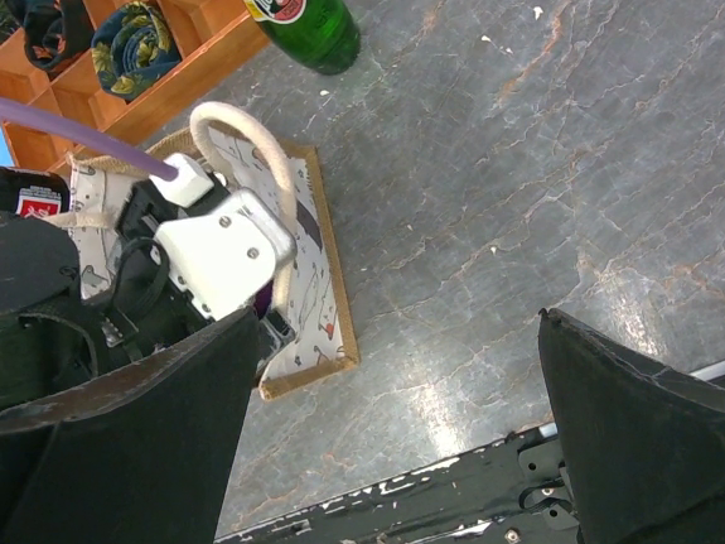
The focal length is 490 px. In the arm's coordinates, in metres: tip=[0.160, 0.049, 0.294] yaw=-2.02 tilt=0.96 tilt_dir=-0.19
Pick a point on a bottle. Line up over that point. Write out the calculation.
Bottle: pixel (295, 5)
Going straight down, the gripper lands at: (515, 300)
Gap right in the picture ≈ -0.149 m
Gap up in the picture ≈ 0.226 m
Picture right, in the arm's axes = (cos(yaw), sin(yaw)) = (cos(-2.02), sin(-2.02)) = (-0.434, -0.901)
Picture up, in the arm's axes = (-sin(yaw), cos(yaw)) = (0.901, -0.434)
Move = gap right × picture right + gap up × picture up = -0.149 × (-0.434, -0.901) + 0.226 × (0.901, -0.434) = (0.268, 0.036) m
Goal = tip + move = (0.160, 0.049) + (0.268, 0.036) = (0.428, 0.085) m
Length of the move = √(0.268² + 0.036²) = 0.270 m
Already lined up (within 0.02 m)? 0.270 ≥ 0.02, so no
